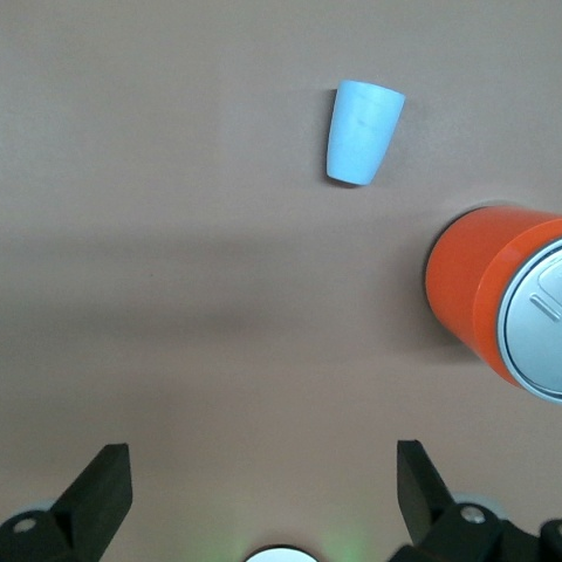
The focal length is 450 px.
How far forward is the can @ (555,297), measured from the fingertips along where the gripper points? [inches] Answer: ~9.3 inches
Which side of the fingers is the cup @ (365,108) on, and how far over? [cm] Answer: Right: 9.2 centimeters
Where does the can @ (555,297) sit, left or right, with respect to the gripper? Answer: Right
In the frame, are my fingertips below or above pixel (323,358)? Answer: Below
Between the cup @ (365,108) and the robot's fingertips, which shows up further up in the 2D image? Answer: The cup @ (365,108)
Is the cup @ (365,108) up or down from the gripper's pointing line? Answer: Up
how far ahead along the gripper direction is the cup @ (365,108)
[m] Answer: ~0.356 meters
